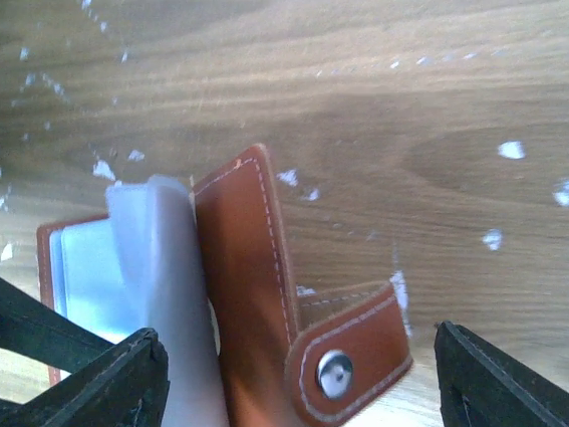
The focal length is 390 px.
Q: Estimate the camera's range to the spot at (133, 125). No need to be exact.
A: Around 7 inches
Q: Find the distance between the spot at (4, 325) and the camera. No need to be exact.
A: Around 4 inches
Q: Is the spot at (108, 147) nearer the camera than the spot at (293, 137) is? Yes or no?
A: No
